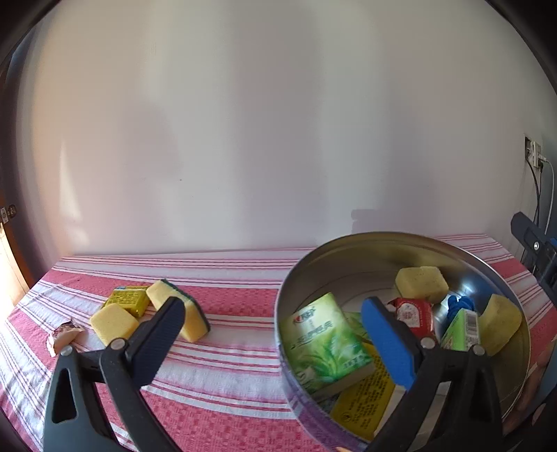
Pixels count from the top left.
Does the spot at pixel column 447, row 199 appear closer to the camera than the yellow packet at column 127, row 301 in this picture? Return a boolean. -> False
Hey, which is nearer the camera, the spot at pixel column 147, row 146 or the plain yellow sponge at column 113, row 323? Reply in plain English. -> The nearer one is the plain yellow sponge at column 113, row 323.
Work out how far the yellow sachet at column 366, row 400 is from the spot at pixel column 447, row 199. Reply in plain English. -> Best guess: 40.2 centimeters.
